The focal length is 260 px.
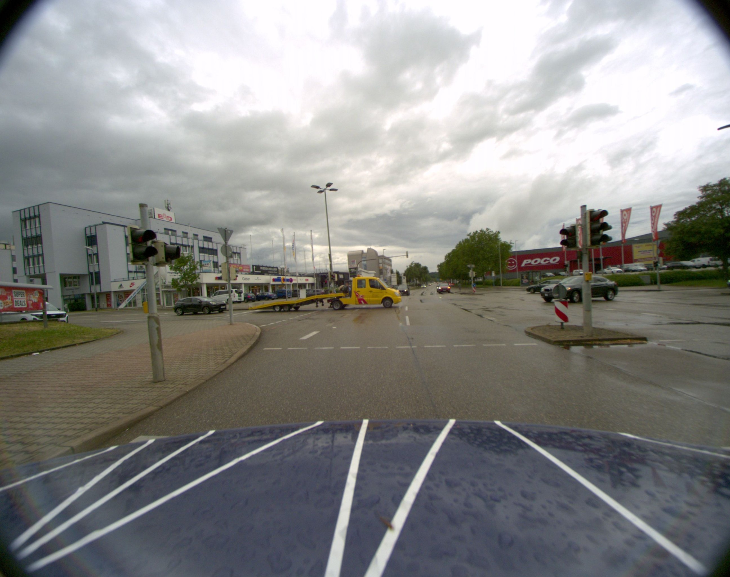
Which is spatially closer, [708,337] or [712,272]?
[708,337]

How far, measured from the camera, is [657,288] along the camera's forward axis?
23624 mm

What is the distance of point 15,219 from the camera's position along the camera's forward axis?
136 ft

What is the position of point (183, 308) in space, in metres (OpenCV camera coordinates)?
(-15.21, 1.38, 21.26)

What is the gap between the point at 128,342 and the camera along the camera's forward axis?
29.0ft

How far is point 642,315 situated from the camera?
956 centimetres

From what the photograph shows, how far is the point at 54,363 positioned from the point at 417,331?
387 inches

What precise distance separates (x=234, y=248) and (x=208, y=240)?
268 inches

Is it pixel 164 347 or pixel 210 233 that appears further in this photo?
pixel 210 233

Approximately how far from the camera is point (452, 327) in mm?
9411

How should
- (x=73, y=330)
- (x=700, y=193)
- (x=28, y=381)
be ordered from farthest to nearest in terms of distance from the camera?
1. (x=700, y=193)
2. (x=73, y=330)
3. (x=28, y=381)

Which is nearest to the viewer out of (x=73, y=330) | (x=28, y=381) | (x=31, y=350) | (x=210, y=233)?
(x=28, y=381)

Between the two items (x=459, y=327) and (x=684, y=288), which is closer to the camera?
(x=459, y=327)

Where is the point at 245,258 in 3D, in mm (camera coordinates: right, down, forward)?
(-33053, -8964, 69833)

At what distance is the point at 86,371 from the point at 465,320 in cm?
1166

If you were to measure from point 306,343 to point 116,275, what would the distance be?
51.7 metres

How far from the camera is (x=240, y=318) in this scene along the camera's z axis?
54.9ft

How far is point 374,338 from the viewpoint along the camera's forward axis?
26.7 feet

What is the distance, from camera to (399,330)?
9358mm

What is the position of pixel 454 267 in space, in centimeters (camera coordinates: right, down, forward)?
(2755, -746, 7964)

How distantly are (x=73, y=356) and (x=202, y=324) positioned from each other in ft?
22.7

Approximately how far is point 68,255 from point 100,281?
5.49 metres

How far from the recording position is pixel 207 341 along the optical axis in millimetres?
8403
